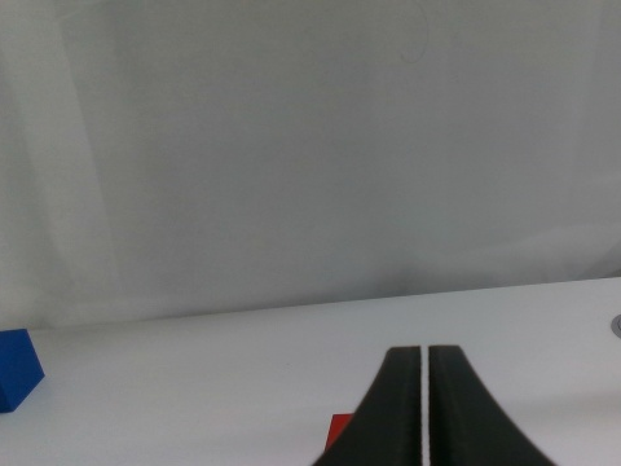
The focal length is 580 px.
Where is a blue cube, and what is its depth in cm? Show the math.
Location: (16, 366)
Opposite edges: (18, 330), (18, 407)
Size in the image = 407 − 330 = 77 px
Physical size ≈ 6.5 cm
Distance = focal length × physical size ÷ size in the image = 580 × 6.5 ÷ 77 = 49.0 cm
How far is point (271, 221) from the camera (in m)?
0.583
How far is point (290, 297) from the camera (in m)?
0.618
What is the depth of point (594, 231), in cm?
63.0
